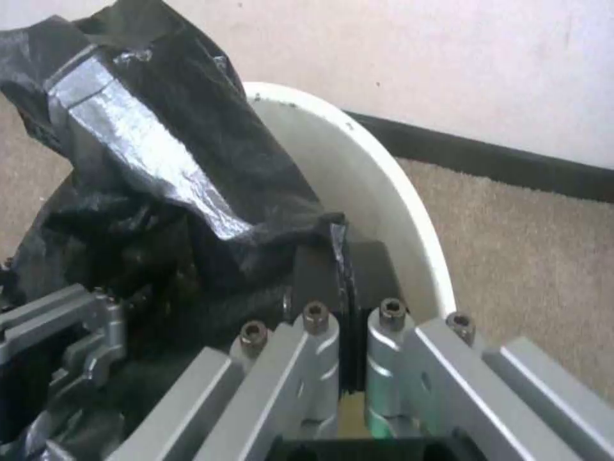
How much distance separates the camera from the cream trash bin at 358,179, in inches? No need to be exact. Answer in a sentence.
The cream trash bin at 358,179 appears at a camera distance of 9 in.

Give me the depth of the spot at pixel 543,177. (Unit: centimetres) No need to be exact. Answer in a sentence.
The camera is separated from the spot at pixel 543,177 by 51 cm.

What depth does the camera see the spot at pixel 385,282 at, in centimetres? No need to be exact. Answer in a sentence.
Along the camera's viewing axis, the spot at pixel 385,282 is 11 cm out.

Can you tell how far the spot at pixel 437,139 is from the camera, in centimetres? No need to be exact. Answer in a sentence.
Measured from the camera, the spot at pixel 437,139 is 50 cm away.

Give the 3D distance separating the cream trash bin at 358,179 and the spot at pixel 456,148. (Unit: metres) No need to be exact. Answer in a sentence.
The 3D distance between the cream trash bin at 358,179 and the spot at pixel 456,148 comes to 0.34 m.

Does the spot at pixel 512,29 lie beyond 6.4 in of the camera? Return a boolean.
true

